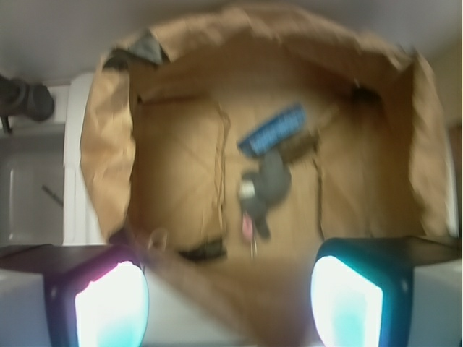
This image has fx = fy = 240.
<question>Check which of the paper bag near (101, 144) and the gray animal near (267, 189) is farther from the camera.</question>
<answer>The gray animal sits farther back.</answer>
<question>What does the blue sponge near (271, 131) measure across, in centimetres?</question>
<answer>Somewhere near 2.6 centimetres.</answer>
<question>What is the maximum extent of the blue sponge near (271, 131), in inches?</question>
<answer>Probably 2.9 inches.</answer>
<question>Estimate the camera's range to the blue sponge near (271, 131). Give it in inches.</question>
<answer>Close to 9.2 inches.</answer>
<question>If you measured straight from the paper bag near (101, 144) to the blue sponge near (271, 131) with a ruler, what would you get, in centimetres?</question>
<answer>Roughly 15.2 centimetres.</answer>
